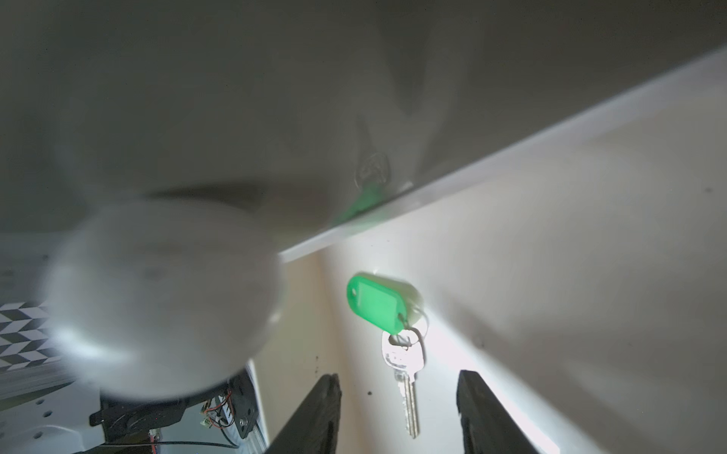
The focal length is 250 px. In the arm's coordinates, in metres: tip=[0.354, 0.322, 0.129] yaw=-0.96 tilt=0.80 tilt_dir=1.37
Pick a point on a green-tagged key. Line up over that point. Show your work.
Green-tagged key: at (377, 305)
Where the gripper would land: (438, 340)
Offset right in the picture ≈ -0.034 m
Offset up in the picture ≈ 0.015 m
Picture right, in the arm's axes = (cos(yaw), sin(yaw)) = (cos(-0.96), sin(-0.96)) = (0.574, -0.819)
Picture up, in the arm's axes = (-sin(yaw), cos(yaw)) = (0.819, 0.574)
Move = offset right × picture right + offset up × picture up = -0.034 × (0.574, -0.819) + 0.015 × (0.819, 0.574) = (-0.007, 0.036) m
Target = tip + move = (0.354, 0.322) + (-0.007, 0.036) = (0.347, 0.358) m
Length of the move = √((-0.007)² + 0.036²) = 0.037 m
Lined up before the move (within 0.02 m)? 0.037 ≥ 0.02, so no
